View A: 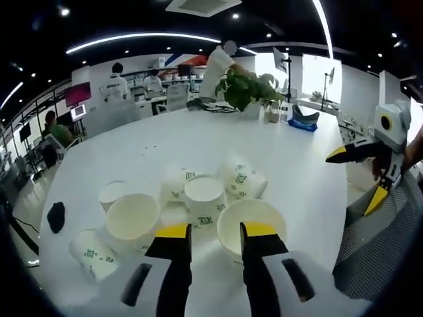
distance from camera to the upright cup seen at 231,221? Estimated at 0.138m.
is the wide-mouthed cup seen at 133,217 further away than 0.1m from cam Yes.
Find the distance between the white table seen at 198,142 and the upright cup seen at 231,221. My estimate is 0.393m.
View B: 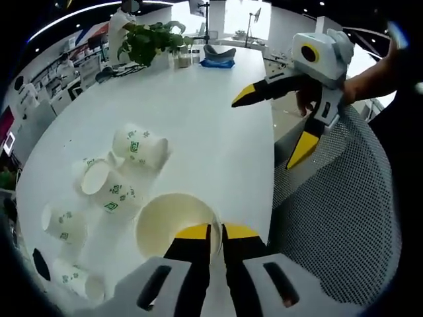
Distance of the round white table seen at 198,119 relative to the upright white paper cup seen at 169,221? roughly 0.256m
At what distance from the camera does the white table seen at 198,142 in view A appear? Maybe 0.503m.
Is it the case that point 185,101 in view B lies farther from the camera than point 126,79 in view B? No.
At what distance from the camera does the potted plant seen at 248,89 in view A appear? Somewhere near 0.645m.
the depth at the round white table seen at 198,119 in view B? I'd estimate 0.323m.
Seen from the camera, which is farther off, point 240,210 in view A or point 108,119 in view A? Farther: point 108,119 in view A
